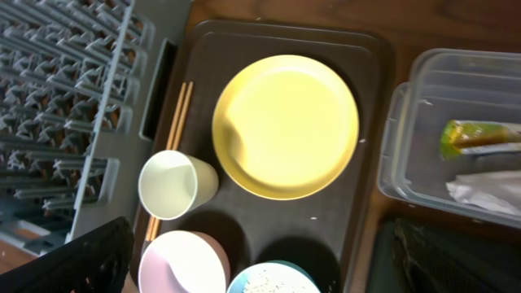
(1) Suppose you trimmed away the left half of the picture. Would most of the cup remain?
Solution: no
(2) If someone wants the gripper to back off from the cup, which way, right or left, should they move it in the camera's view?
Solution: right
